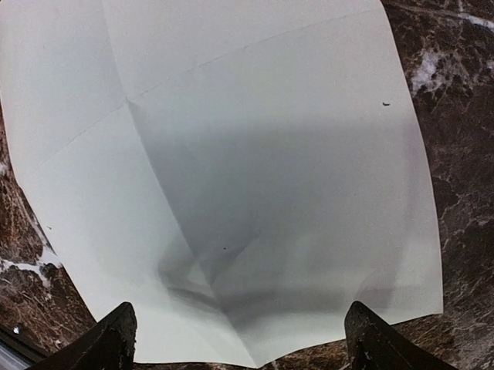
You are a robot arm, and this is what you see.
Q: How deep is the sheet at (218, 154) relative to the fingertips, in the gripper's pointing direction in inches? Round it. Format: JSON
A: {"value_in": 1}
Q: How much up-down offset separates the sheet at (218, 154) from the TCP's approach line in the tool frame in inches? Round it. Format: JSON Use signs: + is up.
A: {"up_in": 2}
